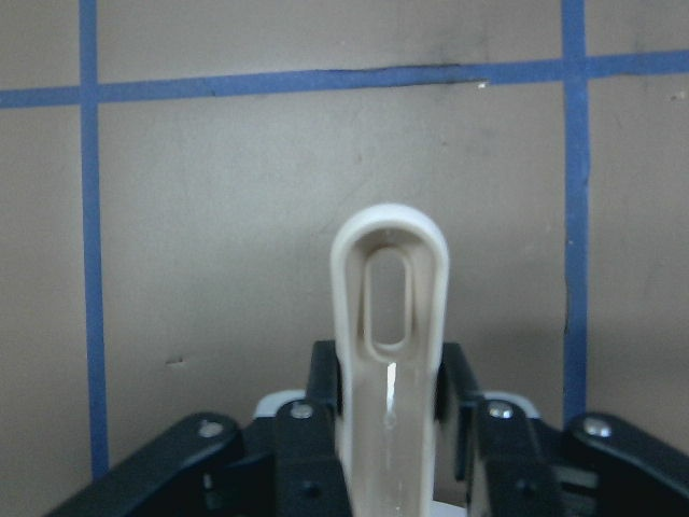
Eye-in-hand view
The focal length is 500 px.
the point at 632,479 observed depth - 3.8 inches
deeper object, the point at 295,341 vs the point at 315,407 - the point at 295,341
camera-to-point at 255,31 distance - 10.0 inches
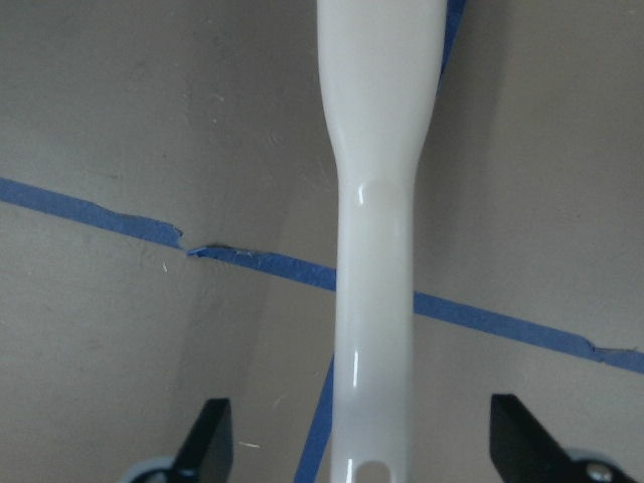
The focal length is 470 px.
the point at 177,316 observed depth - 8.3 inches
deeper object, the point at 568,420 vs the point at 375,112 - the point at 568,420
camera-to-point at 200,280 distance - 8.1 inches
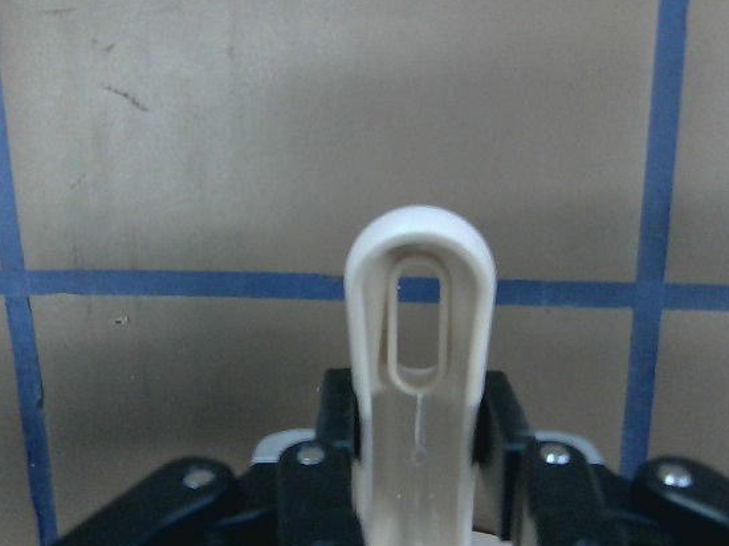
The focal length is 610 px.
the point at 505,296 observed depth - 8.5 inches
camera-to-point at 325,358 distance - 8.9 inches
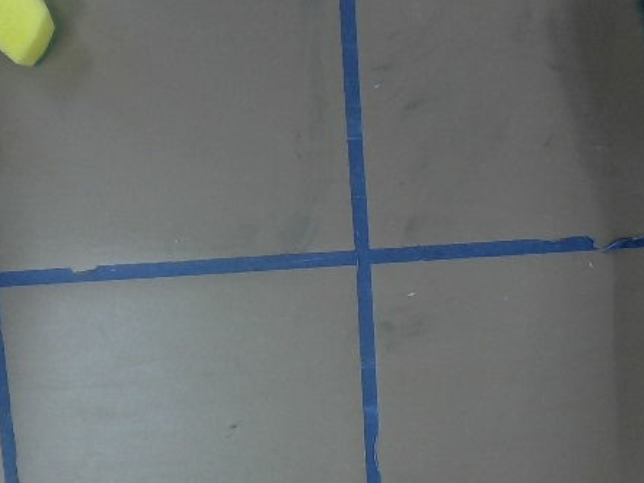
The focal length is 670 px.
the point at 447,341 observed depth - 17.5 inches
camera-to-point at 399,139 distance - 17.1 inches
